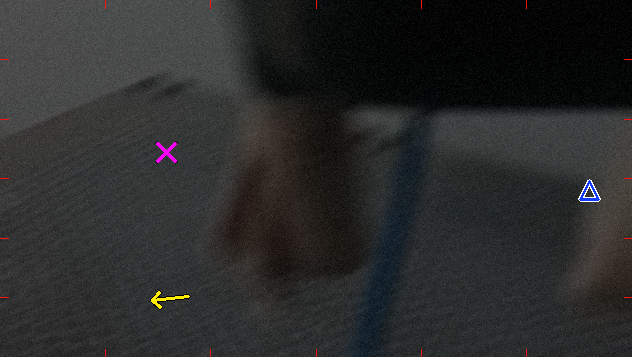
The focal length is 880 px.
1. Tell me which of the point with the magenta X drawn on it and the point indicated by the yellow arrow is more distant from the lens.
The point with the magenta X drawn on it.
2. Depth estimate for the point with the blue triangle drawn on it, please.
84.3 cm.
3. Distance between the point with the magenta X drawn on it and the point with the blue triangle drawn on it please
40.3 cm.
